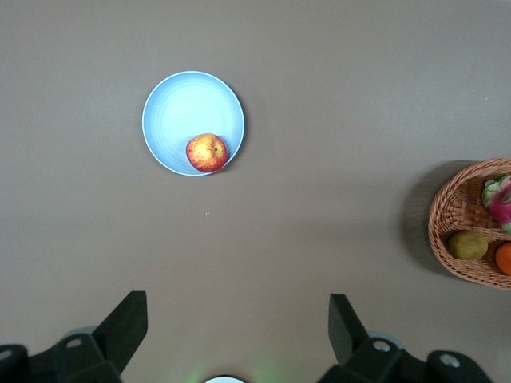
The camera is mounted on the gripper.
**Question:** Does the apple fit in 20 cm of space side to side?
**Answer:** Yes

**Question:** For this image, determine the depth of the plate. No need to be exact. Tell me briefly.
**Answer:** It's 61 cm away.

